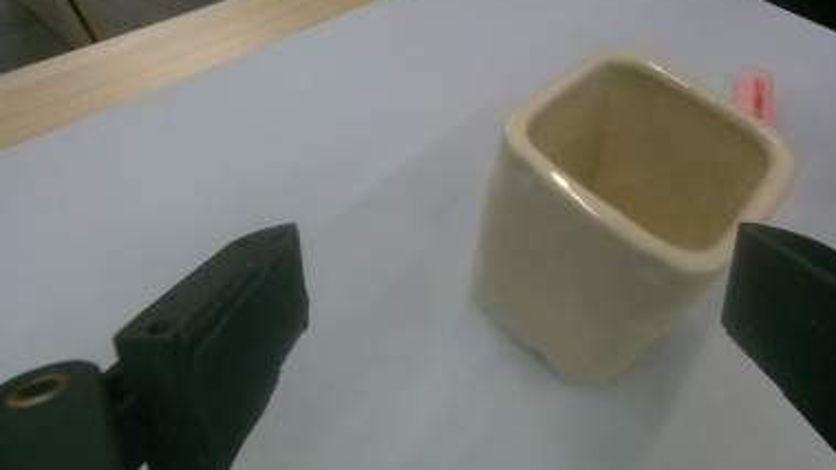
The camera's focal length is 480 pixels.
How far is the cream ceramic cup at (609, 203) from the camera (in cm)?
19.0
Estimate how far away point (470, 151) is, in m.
0.290
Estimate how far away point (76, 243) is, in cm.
22.5
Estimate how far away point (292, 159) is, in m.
0.270
